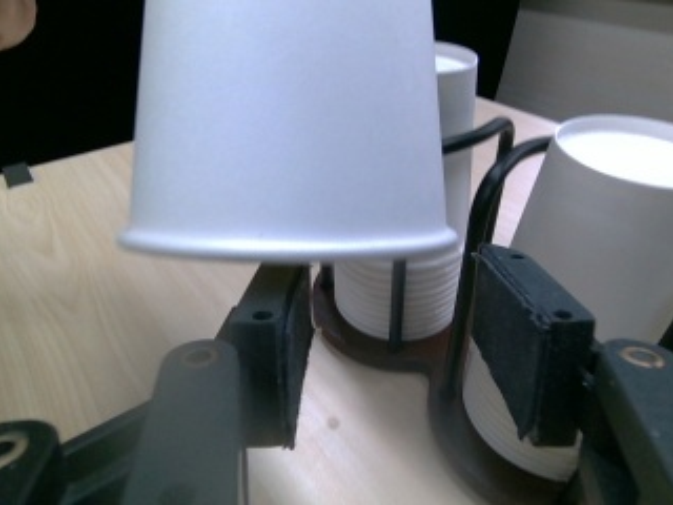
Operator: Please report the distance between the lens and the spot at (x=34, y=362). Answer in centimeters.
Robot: about 26.1 cm
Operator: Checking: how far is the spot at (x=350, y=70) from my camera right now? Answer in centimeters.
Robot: about 7.7 cm
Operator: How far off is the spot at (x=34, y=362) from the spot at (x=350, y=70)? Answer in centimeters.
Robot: about 26.8 cm
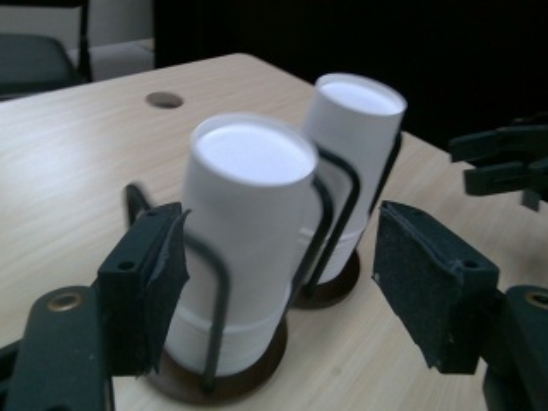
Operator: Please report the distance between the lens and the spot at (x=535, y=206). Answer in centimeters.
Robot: about 48.0 cm
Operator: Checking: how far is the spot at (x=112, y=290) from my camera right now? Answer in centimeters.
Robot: about 6.6 cm
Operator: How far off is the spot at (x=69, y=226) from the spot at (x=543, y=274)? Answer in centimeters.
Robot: about 44.7 cm
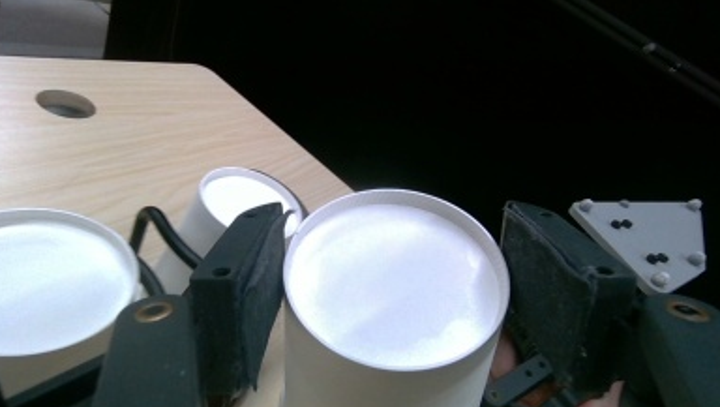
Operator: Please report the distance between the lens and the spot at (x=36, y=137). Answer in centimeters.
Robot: about 35.2 cm
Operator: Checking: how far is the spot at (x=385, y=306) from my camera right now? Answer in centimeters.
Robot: about 8.9 cm
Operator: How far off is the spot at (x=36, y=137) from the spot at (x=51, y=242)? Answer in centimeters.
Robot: about 30.0 cm
